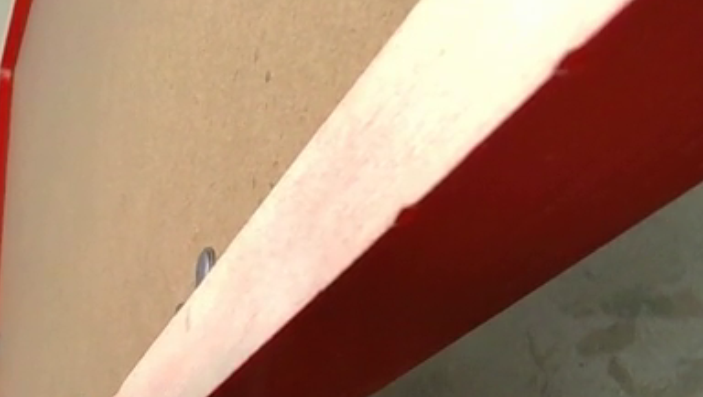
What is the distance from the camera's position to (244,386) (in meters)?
0.099

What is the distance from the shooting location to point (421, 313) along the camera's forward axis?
0.091 metres

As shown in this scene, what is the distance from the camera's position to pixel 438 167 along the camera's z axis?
6.8 centimetres

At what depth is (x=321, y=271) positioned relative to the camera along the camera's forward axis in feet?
0.264

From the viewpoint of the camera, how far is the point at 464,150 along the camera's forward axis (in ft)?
0.217

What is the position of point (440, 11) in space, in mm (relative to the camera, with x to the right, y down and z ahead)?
(7, -15, 68)

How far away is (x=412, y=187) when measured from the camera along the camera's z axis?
0.071m

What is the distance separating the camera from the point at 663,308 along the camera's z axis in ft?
0.864

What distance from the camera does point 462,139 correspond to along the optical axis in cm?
6.6

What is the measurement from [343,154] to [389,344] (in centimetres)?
2.9

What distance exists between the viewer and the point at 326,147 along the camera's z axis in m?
0.080

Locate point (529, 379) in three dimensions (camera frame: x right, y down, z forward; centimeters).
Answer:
(6.1, 6.3, 28.0)

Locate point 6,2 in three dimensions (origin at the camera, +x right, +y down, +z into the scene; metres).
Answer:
(-0.234, -0.134, 0.522)

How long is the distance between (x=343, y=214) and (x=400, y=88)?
0.013 metres
